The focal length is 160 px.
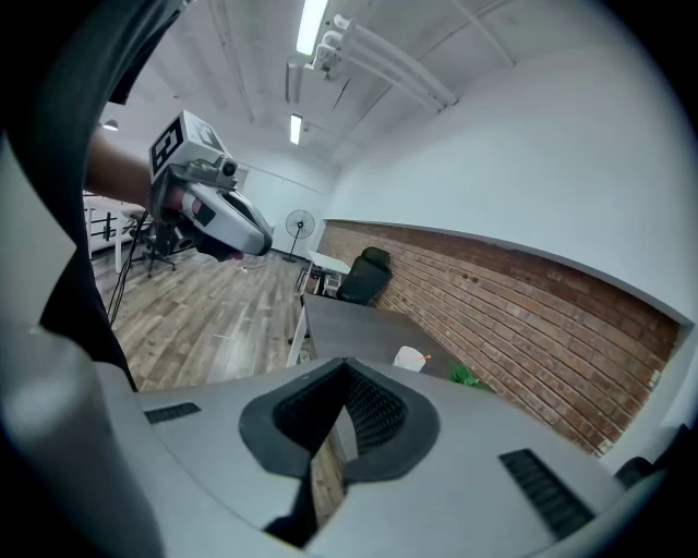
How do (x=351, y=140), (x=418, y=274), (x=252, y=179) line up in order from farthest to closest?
(x=252, y=179) → (x=351, y=140) → (x=418, y=274)

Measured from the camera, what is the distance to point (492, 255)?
0.738 meters

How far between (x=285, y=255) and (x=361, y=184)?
8.372 feet

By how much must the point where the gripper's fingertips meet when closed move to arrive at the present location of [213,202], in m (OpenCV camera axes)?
(-0.122, -0.127, 0.015)

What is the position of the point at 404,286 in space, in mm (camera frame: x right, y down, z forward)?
(442, 51, 1299)

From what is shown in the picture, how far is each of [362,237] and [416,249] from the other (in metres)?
0.985

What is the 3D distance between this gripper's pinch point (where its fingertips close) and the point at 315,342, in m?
0.482

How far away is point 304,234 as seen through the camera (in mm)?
3829

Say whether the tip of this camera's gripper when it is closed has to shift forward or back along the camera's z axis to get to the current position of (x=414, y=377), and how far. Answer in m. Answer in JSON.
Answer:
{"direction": "back", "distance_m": 0.024}

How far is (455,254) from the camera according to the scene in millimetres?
951

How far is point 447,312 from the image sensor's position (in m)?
0.918

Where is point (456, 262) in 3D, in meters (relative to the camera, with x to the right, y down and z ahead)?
(0.677, -0.113, 0.937)

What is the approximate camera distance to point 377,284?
4.874 feet

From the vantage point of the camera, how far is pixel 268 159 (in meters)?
3.172

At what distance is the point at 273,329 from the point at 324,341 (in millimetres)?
1203

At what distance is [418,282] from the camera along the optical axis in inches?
46.30

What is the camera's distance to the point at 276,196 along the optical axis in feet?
11.487

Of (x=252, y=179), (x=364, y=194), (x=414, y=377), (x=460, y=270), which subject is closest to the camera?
(x=414, y=377)

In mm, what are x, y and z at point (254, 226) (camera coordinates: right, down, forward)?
(-95, -54, 148)

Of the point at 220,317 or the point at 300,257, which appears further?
the point at 300,257

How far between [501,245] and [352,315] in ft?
2.898

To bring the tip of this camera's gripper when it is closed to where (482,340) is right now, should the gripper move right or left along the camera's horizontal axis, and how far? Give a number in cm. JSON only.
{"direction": "right", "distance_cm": 69.5}

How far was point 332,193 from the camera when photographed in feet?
12.440

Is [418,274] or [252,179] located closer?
[418,274]

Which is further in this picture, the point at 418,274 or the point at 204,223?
the point at 418,274

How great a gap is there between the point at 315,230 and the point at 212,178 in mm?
4029

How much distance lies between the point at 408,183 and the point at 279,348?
1875 millimetres
